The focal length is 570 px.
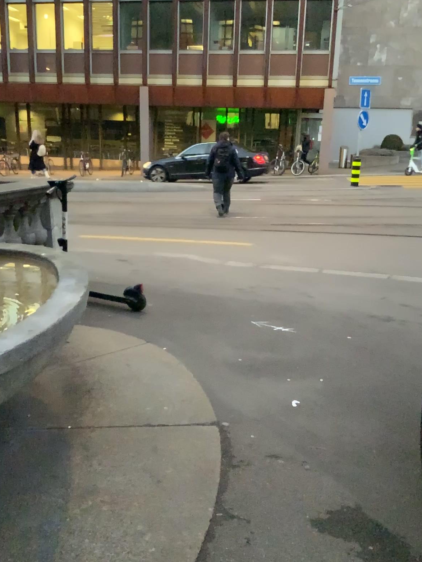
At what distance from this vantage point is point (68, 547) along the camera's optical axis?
7.20ft

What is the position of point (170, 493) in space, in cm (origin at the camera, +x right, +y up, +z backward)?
(-18, -95, -256)

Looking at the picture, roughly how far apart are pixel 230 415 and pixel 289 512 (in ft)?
2.93

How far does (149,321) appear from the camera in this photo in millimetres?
4864

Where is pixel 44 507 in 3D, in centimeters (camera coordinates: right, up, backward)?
(-71, -96, -243)

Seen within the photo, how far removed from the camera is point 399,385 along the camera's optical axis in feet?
12.1

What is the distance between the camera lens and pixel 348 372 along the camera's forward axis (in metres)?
3.88

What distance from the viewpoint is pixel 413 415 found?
3.30m

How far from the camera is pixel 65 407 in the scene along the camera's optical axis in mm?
3292

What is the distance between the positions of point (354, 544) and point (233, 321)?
274 centimetres

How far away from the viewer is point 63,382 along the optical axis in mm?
3594

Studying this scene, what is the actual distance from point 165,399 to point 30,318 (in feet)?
4.31

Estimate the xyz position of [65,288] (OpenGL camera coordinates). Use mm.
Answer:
(-724, -40, -2861)

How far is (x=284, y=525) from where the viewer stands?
2.37 m

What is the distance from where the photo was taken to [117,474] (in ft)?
8.79
